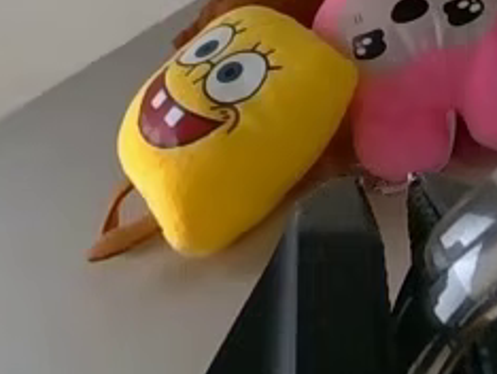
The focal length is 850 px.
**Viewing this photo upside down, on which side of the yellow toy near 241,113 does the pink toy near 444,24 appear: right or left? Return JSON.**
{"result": "left"}

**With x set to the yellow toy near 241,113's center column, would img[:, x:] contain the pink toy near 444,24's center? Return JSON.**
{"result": "yes"}

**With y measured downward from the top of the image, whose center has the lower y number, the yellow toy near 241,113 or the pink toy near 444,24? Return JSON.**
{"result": "the pink toy"}

